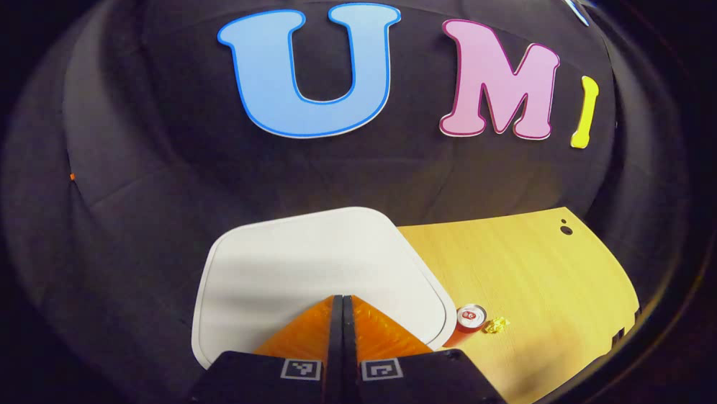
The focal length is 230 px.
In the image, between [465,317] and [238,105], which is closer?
[465,317]

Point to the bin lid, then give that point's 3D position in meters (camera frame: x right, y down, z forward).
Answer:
[308, 268], at (-0.047, 0.073, 0.208)

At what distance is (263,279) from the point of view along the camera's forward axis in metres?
0.194

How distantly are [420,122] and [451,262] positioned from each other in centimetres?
40.7

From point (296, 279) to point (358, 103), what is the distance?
0.360 m

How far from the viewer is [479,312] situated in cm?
30.9

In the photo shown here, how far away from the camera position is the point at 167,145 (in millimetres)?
402

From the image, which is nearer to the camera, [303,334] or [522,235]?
[303,334]

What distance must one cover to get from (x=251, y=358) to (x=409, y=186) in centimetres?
54.8

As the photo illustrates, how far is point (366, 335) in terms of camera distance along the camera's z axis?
0.330 ft

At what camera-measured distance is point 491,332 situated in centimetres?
37.3

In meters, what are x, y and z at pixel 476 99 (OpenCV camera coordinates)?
(0.255, -0.241, 0.398)

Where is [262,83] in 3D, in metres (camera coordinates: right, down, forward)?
(-0.174, -0.248, 0.345)

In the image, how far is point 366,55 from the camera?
0.331 m

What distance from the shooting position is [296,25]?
273mm

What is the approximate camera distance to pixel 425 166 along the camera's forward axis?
527 millimetres

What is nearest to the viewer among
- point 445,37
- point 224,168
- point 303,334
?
point 303,334

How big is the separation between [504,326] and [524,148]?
510 millimetres
